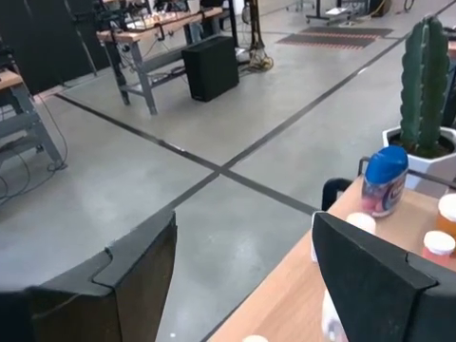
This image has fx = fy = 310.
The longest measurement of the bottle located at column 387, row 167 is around 9.6 cm.
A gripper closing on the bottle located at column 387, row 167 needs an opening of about 5.1 cm.
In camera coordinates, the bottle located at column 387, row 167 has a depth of 38.9 cm.
